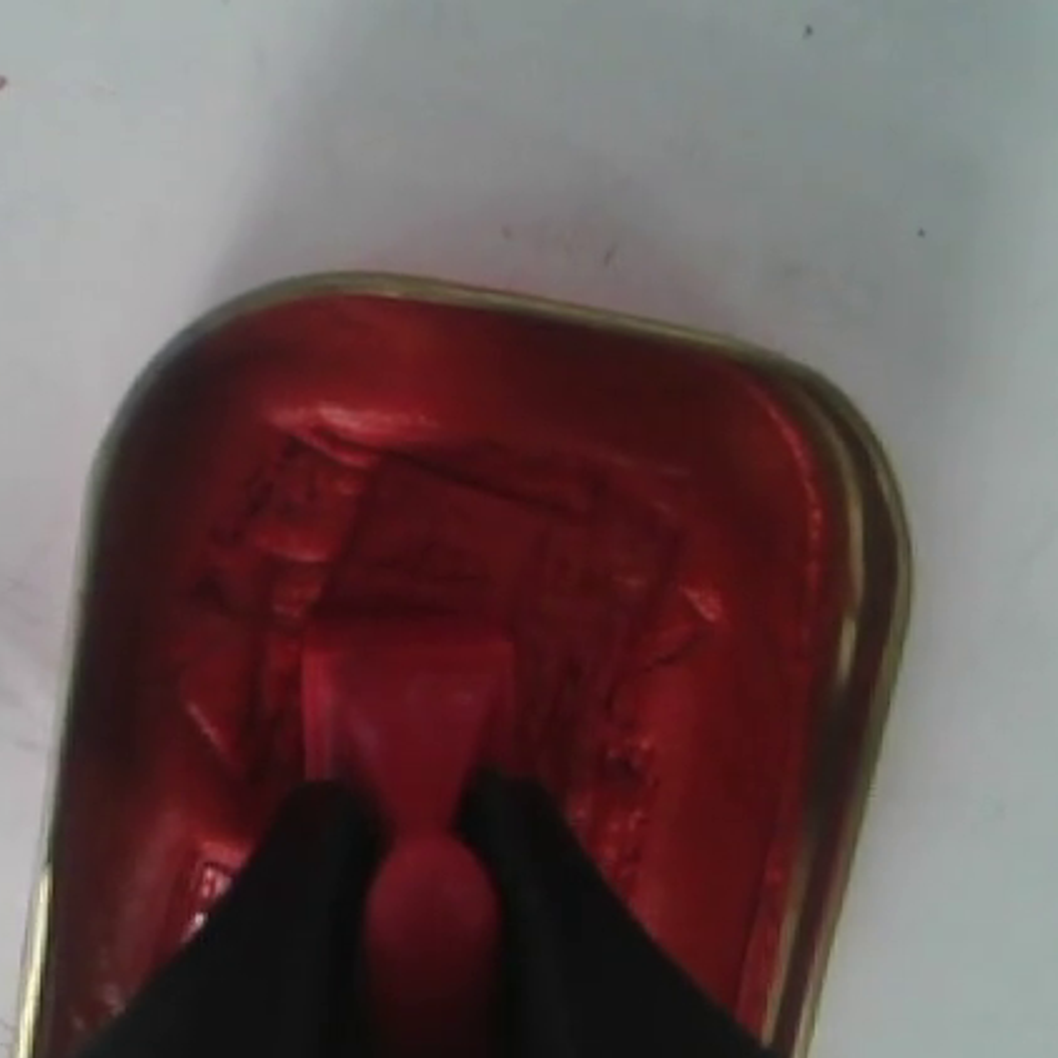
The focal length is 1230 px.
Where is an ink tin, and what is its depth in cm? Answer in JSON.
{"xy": [871, 577], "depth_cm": 13.6}
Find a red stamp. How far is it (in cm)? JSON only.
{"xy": [402, 710], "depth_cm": 10.7}
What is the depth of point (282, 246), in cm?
12.6
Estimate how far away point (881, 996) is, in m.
0.151
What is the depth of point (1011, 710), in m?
0.146
